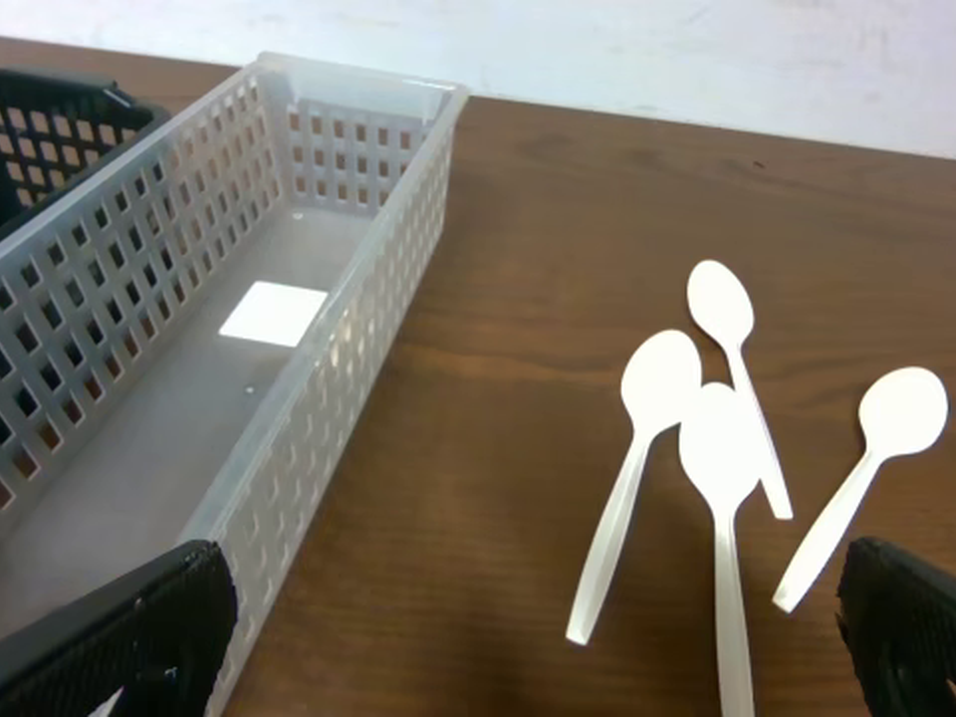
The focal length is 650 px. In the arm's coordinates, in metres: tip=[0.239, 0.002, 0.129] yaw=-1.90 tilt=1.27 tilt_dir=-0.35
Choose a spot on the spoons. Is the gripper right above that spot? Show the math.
Spoons: at (594, 586)
Where the gripper would land: below the image
Error right in the image ≈ 0.038 m
Error up in the image ≈ 0.080 m
Image right, in the arm's axes = (cos(yaw), sin(yaw)) = (cos(-1.90), sin(-1.90)) = (-0.323, -0.946)
Image up, in the arm's axes = (-sin(yaw), cos(yaw)) = (0.946, -0.323)
Move = error right × image right + error up × image up = 0.038 × (-0.323, -0.946) + 0.080 × (0.946, -0.323) = (0.063, -0.062) m
Target = tip + move = (0.239, 0.002) + (0.063, -0.062) = (0.302, -0.060) m
Distance to move = √(0.063² + (-0.062)²) = 0.088 m
Lined up (within 0.02 m)? 0.088 ≥ 0.02, so no
